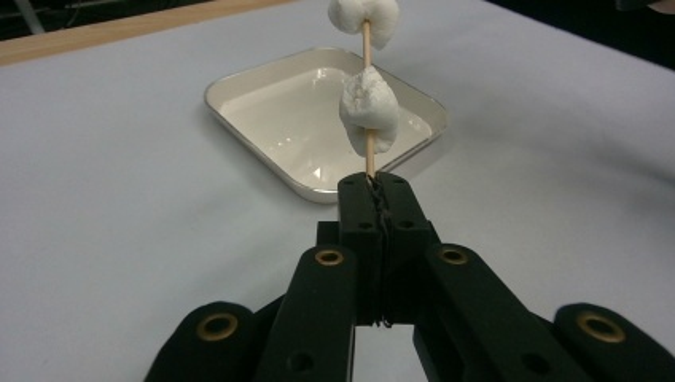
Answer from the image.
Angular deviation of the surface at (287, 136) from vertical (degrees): 90
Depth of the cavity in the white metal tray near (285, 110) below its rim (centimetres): 1.6
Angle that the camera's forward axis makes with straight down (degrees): 42
